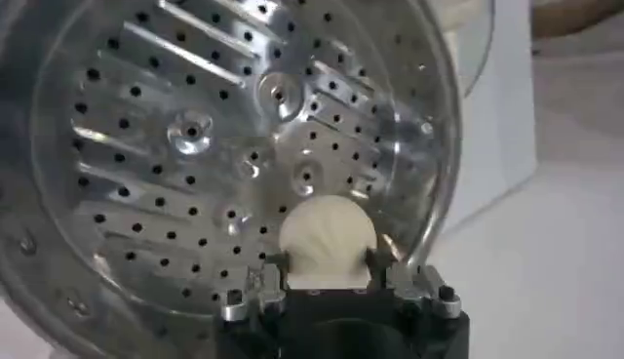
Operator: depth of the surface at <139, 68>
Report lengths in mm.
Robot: 207 millimeters
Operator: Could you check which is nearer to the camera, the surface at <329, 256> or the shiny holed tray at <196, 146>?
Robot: the surface at <329, 256>
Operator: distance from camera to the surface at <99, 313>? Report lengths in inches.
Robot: 7.7 inches
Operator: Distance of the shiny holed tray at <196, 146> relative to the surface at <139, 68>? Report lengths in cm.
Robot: 6.2 centimeters
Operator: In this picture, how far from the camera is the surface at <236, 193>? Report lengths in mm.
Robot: 254 millimeters
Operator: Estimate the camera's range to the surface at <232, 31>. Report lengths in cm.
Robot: 22.6 centimeters
